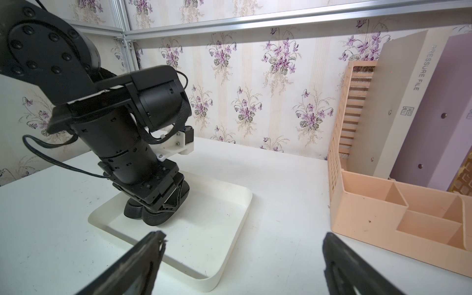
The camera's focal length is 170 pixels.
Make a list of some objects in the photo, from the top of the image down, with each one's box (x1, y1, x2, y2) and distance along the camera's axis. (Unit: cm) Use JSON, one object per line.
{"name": "beige file box", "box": [347, 27, 452, 179], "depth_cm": 25.8}
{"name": "peach desk organizer", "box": [328, 61, 472, 277], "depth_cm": 25.8}
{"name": "white plastic tray", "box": [88, 171, 252, 292], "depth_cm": 31.0}

